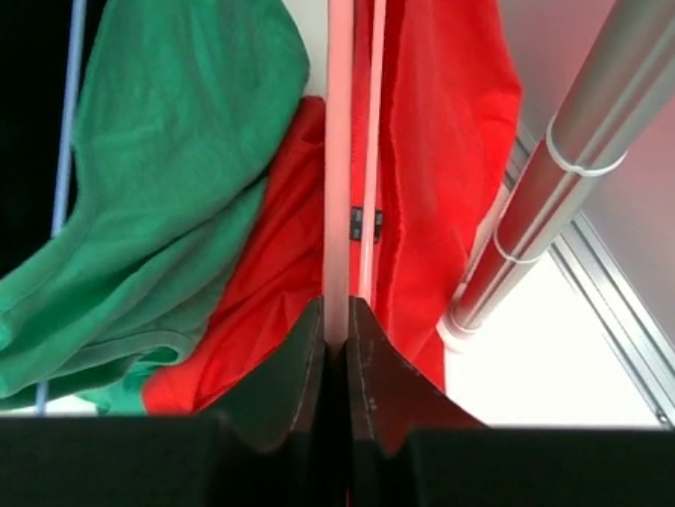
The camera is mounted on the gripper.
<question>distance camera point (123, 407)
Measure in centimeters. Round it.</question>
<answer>around 44 cm</answer>
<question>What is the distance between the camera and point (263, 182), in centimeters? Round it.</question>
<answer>around 44 cm</answer>
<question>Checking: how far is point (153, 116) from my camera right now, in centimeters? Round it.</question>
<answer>around 33 cm</answer>
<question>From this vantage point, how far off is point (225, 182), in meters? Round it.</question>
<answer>around 0.38 m</answer>
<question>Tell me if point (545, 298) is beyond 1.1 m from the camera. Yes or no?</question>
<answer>no</answer>
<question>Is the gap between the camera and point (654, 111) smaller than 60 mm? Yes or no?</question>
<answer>no</answer>
